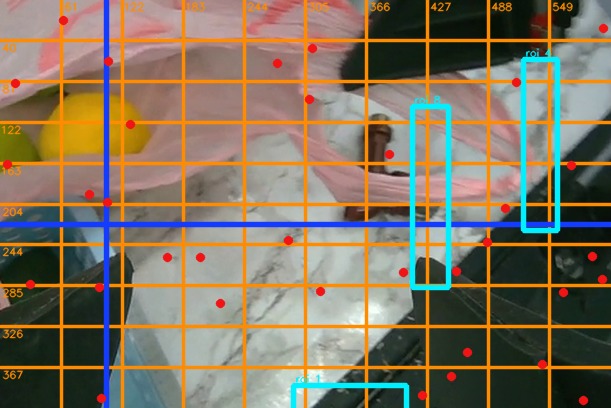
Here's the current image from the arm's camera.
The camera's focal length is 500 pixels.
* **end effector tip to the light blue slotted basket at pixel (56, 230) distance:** 20.7 centimeters
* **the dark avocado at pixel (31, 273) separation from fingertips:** 20.7 centimeters
